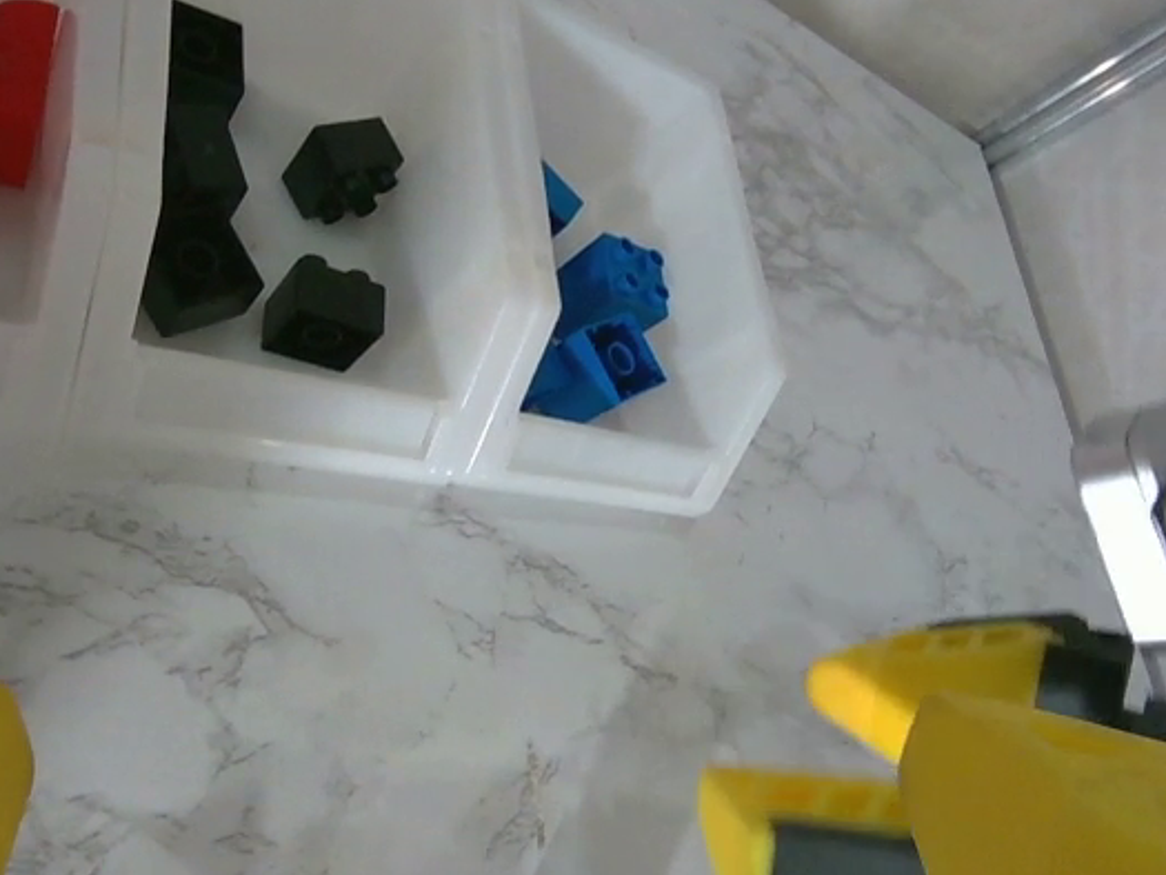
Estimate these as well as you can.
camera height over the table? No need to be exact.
Approx. 26 centimeters.
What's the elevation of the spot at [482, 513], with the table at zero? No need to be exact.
Approx. 0 centimeters.
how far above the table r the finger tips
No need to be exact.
Approx. 17 centimeters.
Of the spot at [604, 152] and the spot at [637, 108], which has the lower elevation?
The spot at [604, 152].
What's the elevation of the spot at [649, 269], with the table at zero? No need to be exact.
Approx. 4 centimeters.
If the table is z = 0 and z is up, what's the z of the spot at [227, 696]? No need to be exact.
Approx. 0 centimeters.
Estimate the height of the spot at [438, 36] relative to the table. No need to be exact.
Approx. 6 centimeters.
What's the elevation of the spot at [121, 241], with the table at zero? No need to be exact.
Approx. 7 centimeters.
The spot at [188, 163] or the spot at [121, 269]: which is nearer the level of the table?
The spot at [188, 163].
